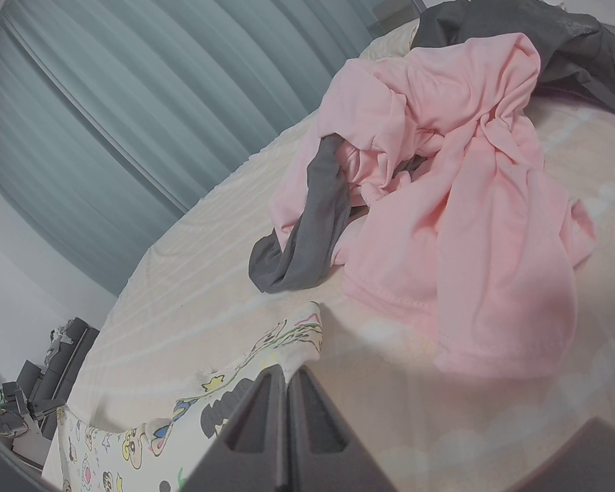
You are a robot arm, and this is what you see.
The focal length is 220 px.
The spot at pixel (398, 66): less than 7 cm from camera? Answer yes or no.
No.
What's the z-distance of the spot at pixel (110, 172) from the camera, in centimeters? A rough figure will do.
114 cm.
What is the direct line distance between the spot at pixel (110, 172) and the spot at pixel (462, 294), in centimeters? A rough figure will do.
184 cm.
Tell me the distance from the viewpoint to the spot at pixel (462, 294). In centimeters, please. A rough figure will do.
9 cm.
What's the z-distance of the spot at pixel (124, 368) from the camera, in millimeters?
311 mm.
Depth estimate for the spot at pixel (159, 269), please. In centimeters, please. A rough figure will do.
64 cm.
